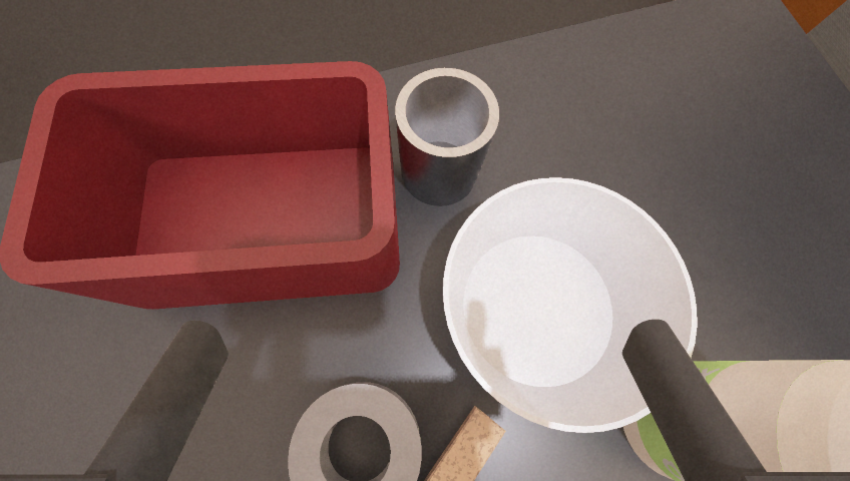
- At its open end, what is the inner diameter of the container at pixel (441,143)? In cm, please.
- 3.9 cm
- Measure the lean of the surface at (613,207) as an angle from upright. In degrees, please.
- 12°
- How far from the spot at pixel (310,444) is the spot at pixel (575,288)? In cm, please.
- 15.5 cm
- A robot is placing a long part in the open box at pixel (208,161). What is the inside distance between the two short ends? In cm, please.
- 13.3 cm
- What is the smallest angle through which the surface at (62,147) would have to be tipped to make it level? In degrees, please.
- 90°
